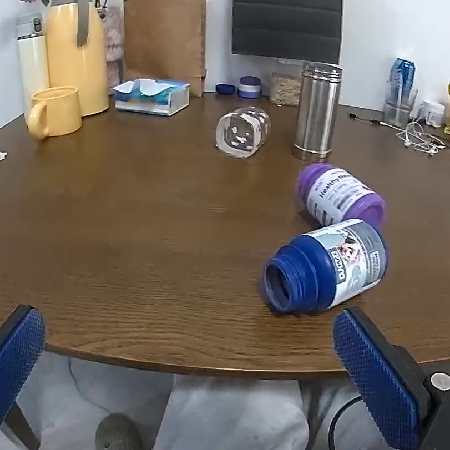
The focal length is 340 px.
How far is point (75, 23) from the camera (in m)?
0.568
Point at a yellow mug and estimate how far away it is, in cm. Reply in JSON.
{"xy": [56, 115], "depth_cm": 57.1}
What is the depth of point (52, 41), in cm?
58.7
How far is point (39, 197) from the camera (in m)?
0.405
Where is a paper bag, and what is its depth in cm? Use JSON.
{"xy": [163, 27], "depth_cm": 76.2}
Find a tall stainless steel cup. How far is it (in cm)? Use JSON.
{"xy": [321, 79], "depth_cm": 44.0}
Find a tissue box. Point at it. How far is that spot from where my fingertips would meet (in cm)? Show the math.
Where the fingertips would meet: at (188, 300), depth ≈ 13.1 cm
Tissue box: at (142, 95), depth ≈ 64.9 cm
Ahead = object depth - fingertip depth = 64.9 - 13.1 = 51.8 cm
Right of the fingertips ≈ -9.3 cm
Down from the fingertips ≈ -26.6 cm
Total distance = sqrt(ahead^2 + right^2 + down^2) = sqrt(51.8^2 + (-9.3)^2 + (-26.6)^2) = 59.0 cm
